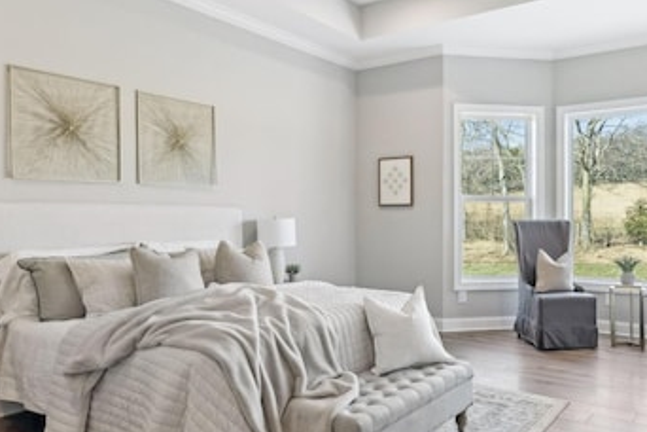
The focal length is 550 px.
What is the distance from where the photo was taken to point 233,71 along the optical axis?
4855 millimetres

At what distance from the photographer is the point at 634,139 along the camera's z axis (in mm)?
5233

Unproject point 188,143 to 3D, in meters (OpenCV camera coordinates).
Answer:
(-1.05, -0.58, 4.50)

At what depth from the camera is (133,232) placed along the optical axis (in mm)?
3990

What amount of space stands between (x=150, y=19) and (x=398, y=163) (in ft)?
9.14

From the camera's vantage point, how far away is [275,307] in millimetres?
2608

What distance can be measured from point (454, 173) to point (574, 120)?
4.55ft

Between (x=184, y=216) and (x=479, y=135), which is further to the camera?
(x=479, y=135)

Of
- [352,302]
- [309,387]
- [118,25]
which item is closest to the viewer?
[309,387]

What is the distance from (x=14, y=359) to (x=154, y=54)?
2.32 metres

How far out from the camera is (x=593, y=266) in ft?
17.9

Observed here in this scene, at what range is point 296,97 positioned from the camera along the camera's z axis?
17.9 feet

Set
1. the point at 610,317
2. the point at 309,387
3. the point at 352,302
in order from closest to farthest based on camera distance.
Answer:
the point at 309,387 < the point at 352,302 < the point at 610,317

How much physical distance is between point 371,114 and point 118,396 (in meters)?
4.30

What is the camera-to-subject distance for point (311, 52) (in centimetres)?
559

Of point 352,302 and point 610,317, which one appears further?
point 610,317

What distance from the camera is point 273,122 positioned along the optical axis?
523 centimetres

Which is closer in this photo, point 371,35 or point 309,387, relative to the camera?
point 309,387

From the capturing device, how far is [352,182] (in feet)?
20.2

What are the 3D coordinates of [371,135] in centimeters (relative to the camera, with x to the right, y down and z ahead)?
(56, -89, 607)

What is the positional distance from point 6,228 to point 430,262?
12.2 feet

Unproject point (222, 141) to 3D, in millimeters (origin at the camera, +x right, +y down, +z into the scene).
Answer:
(-835, -634, 4772)

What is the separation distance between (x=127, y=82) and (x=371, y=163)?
9.13 ft
